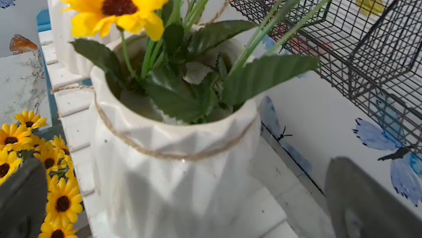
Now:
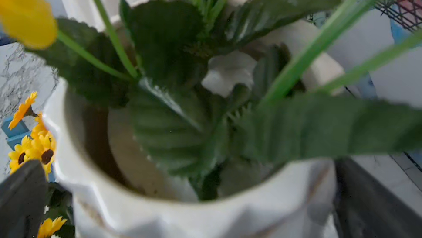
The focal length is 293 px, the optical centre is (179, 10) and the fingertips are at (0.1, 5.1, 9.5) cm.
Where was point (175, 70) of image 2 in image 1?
[169, 69]
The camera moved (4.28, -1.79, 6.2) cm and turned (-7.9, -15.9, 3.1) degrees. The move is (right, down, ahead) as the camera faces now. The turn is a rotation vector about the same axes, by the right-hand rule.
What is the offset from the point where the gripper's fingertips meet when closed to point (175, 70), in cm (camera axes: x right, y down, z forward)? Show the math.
Match in image 1: (169, 69)
Lens distortion: small
With the camera's turn undone = (169, 69) rotated by (7.9, 15.9, -3.1) degrees = (253, 27)
Parallax in x = 253 - 175 = 78 px
Pixels from centre = 253 - 179 = 74 px
Depth = (focal length * move right - pixels from centre * move ahead) / parallax = (293 * 4.28 - 74 * 6.2) / 78 = (1254.04 - 458.8) / 78 = 795.24 / 78 = 10.2 cm
Right of the camera ≈ -0.1 cm
Down from the camera ≈ 1.9 cm
From the fingertips = (right, down, depth) - fingertips = (-0.1, 1.9, 10.2) - (0.1, 5.1, 9.5) = (-0.2, -3.2, 0.7) cm
Is that point where the fingertips would close? no
